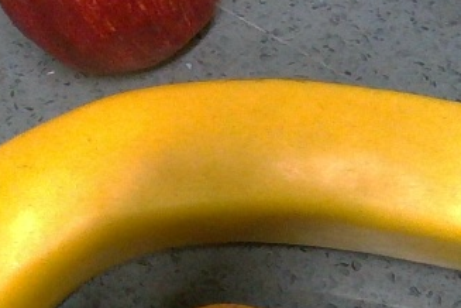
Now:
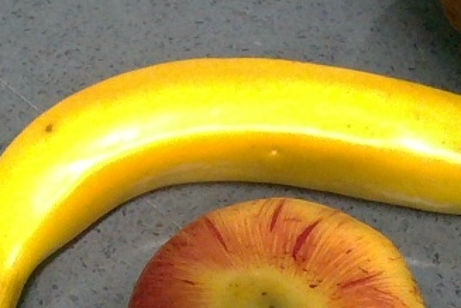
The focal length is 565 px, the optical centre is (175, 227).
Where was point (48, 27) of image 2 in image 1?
out of view
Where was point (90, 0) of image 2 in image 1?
out of view
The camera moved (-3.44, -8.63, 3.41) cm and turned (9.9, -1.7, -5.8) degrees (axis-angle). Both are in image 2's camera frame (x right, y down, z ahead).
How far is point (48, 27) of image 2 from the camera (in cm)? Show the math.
Match in image 1: out of view, so can't triangulate
Depth ~ 26.2 cm
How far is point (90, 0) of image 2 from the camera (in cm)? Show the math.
Match in image 1: out of view, so can't triangulate
Depth ~ 27.1 cm
